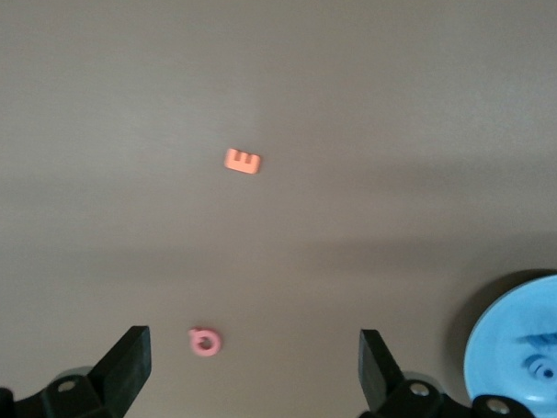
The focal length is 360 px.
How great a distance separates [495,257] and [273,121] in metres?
0.270

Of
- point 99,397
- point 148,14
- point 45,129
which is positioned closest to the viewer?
point 99,397

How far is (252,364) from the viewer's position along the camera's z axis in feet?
1.336

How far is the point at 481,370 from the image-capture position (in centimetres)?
38.1

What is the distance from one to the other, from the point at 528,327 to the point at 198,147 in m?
0.397

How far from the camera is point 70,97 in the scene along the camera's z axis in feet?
1.215

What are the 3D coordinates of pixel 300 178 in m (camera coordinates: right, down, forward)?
(0.022, -0.031, 0.368)

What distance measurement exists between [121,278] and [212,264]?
108 millimetres

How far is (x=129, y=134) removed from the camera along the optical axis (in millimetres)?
373

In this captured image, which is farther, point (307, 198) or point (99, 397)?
point (307, 198)

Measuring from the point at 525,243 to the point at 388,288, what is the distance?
146 mm

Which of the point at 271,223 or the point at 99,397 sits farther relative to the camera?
the point at 271,223

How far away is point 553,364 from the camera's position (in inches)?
14.85

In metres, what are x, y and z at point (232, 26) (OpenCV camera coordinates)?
(-0.045, -0.179, 0.348)

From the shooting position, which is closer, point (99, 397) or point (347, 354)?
point (99, 397)

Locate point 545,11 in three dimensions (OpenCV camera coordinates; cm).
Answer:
(24.4, -18.1, 32.7)

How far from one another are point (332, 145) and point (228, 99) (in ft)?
0.376

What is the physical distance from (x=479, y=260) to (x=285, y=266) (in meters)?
0.203

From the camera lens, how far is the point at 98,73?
36.4cm

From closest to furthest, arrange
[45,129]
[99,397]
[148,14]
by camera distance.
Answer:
[99,397] < [148,14] < [45,129]

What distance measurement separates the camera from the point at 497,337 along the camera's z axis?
0.377 meters

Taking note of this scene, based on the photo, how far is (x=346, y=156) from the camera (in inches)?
14.22

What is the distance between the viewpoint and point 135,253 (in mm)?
394
